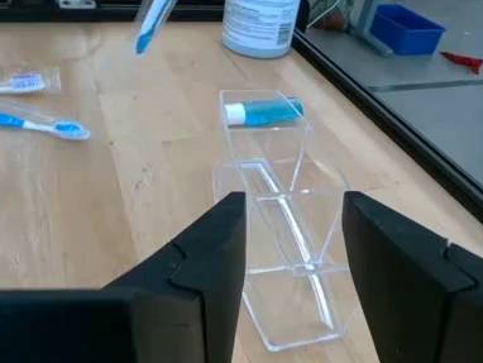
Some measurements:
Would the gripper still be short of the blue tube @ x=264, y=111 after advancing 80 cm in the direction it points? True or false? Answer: False.
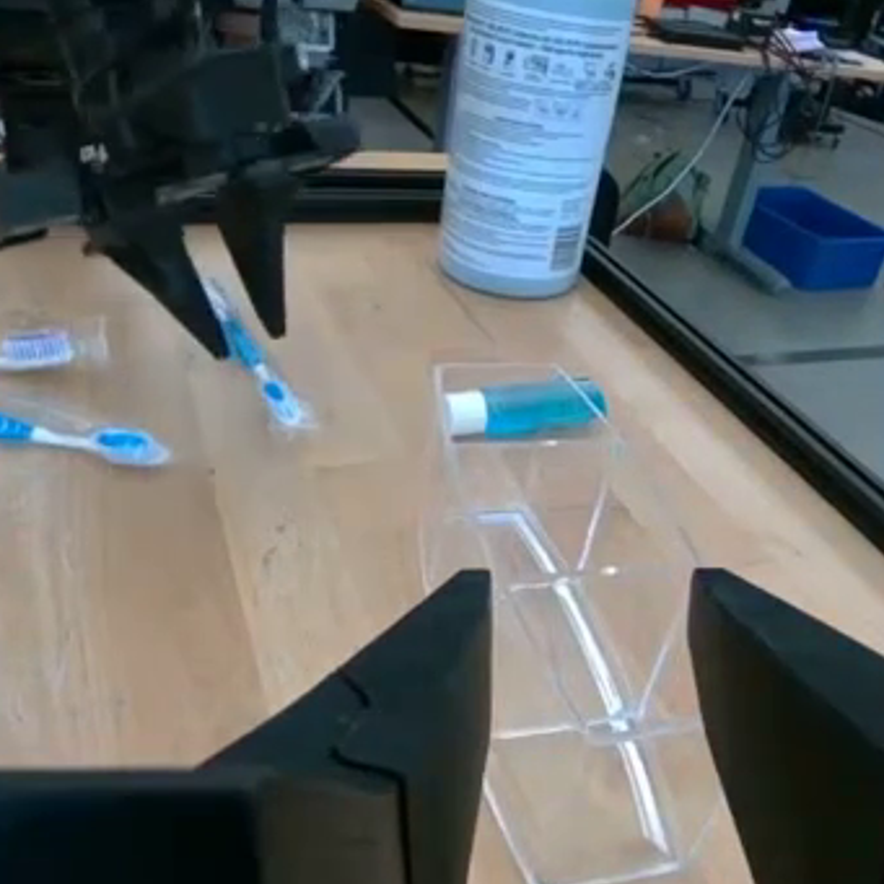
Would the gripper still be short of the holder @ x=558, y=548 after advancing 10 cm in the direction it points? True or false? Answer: True.
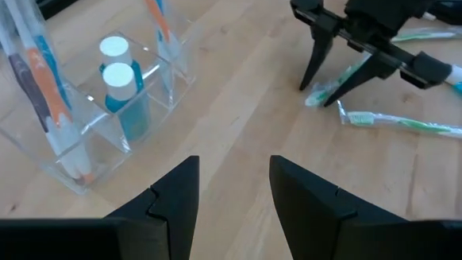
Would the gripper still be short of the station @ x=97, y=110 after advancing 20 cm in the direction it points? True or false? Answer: False.
